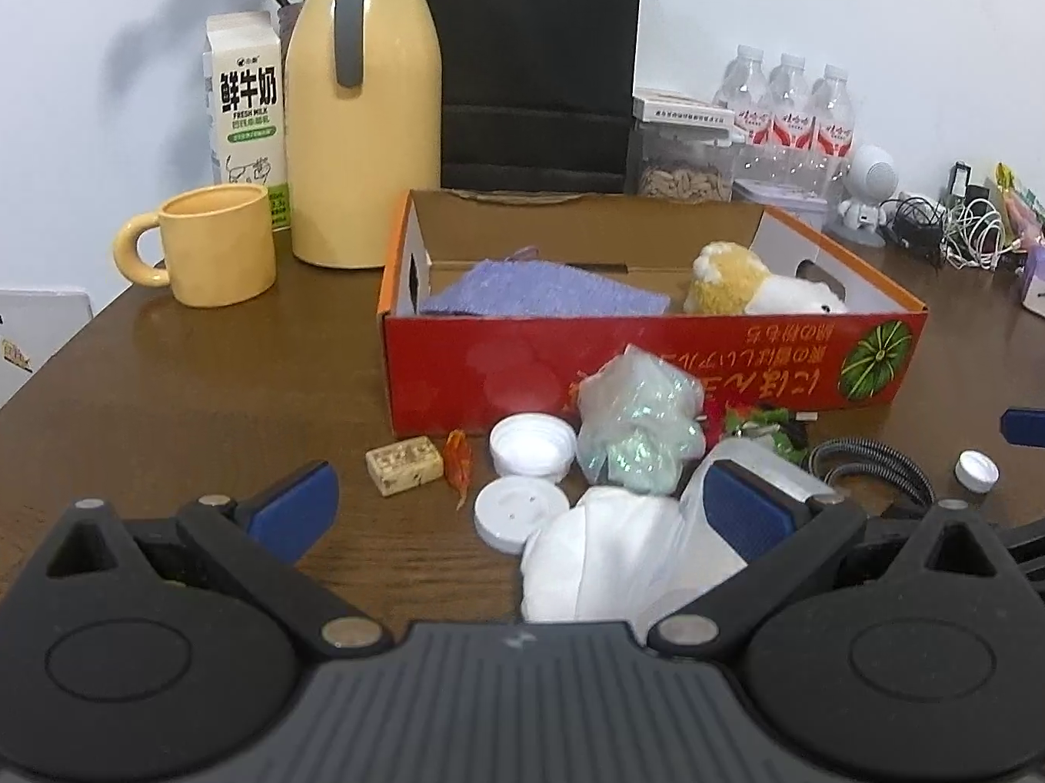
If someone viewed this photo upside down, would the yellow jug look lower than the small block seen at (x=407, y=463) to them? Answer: yes
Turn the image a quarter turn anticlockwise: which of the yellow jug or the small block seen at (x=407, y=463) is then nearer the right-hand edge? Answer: the small block
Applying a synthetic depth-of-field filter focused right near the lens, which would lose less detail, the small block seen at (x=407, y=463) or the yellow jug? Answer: the small block
